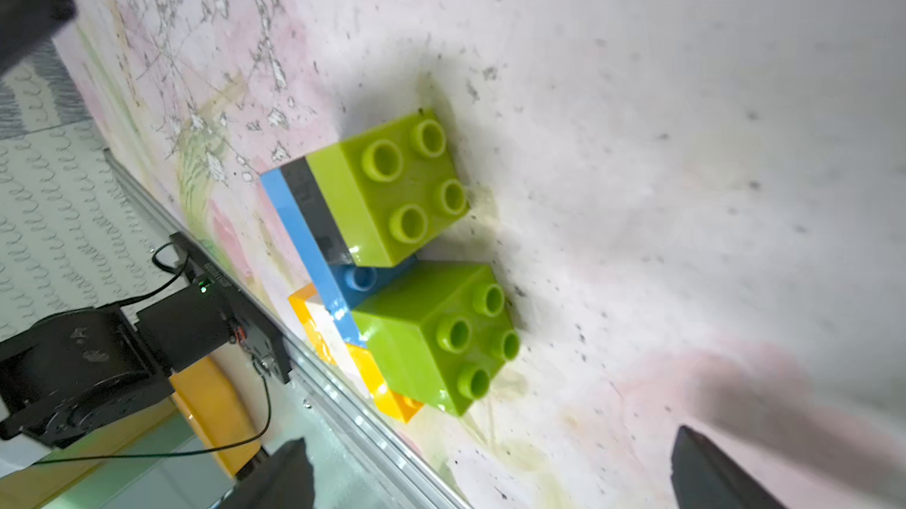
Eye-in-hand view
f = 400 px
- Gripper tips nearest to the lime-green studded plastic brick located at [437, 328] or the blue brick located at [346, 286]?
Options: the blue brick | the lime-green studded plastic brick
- the lime-green studded plastic brick
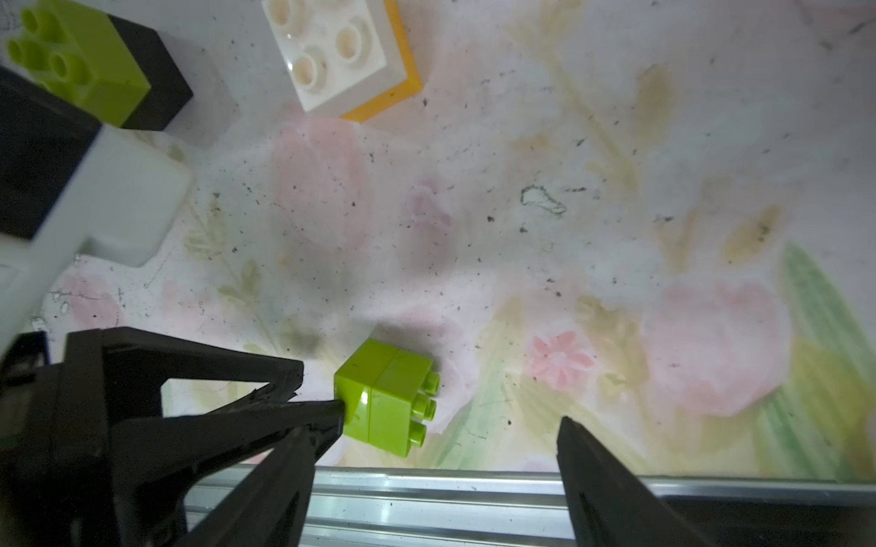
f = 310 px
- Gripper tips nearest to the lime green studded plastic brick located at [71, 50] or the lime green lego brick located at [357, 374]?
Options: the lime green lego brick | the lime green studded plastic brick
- the lime green lego brick
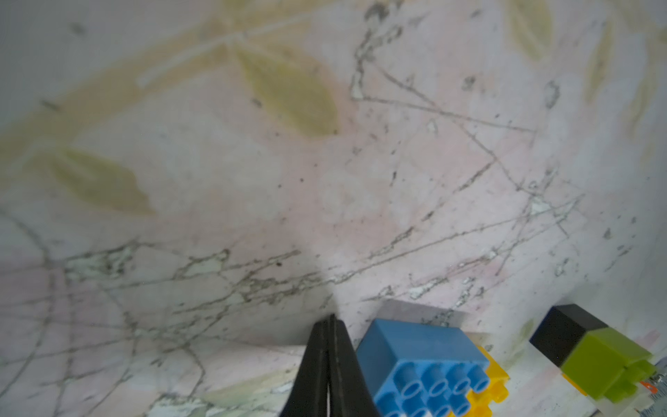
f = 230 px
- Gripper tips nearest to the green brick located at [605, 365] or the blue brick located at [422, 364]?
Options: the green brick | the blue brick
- the blue brick
